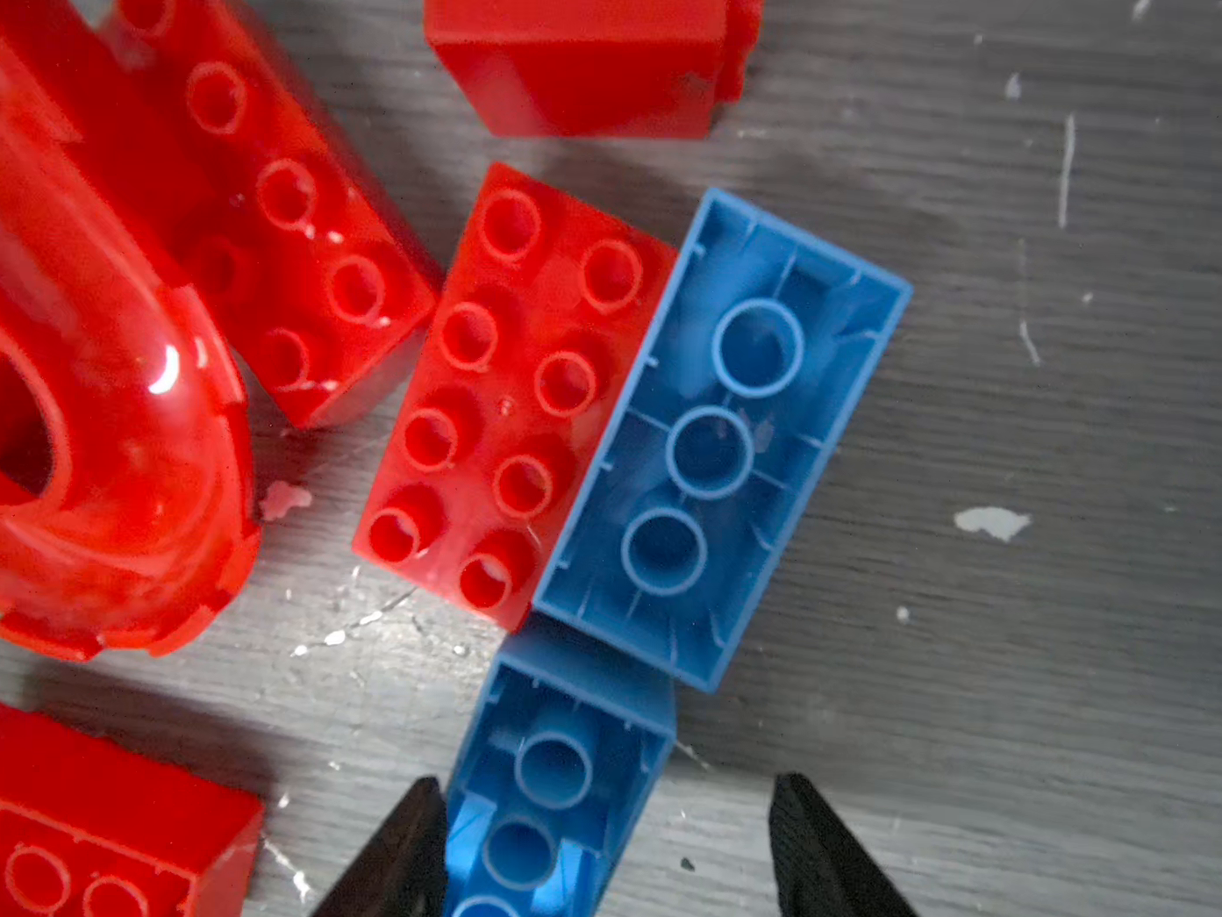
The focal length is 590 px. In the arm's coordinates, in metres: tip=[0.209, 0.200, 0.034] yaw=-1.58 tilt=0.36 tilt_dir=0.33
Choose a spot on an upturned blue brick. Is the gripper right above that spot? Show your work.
Upturned blue brick: at (539, 850)
Going straight down, the gripper lands at: (630, 790)
Offset right in the image: about -0.016 m
Offset up in the image: about -0.013 m
Image right, in the arm's axes = (cos(yaw), sin(yaw)) = (cos(-1.58), sin(-1.58)) = (-0.009, -1.000)
Image up, in the arm's axes = (-sin(yaw), cos(yaw)) = (1.000, -0.009)
Move = offset right * image right + offset up * image up = -0.016 * (-0.009, -1.000) + (-0.013) * (1.000, -0.009) = (-0.013, 0.016) m
New position = tip + move = (0.209, 0.200) + (-0.013, 0.016) = (0.196, 0.216) m
Distance to move = sqrt((-0.013)^2 + 0.016^2) = 0.021 m
Lined up (within 0.02 m)? 0.021 >= 0.02, so no
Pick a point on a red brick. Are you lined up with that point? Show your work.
Red brick: at (508, 394)
Going straight down, the gripper lands at: (630, 790)
Offset right in the image: about -0.021 m
Offset up in the image: about 0.061 m
Image right, in the arm's axes = (cos(yaw), sin(yaw)) = (cos(-1.58), sin(-1.58)) = (-0.009, -1.000)
Image up, in the arm's axes = (-sin(yaw), cos(yaw)) = (1.000, -0.009)
Move = offset right * image right + offset up * image up = -0.021 * (-0.009, -1.000) + 0.061 * (1.000, -0.009) = (0.061, 0.020) m
New position = tip + move = (0.209, 0.200) + (0.061, 0.020) = (0.270, 0.220) m
Distance to move = sqrt(0.061^2 + 0.020^2) = 0.064 m
Lined up (within 0.02 m)? 0.064 >= 0.02, so no
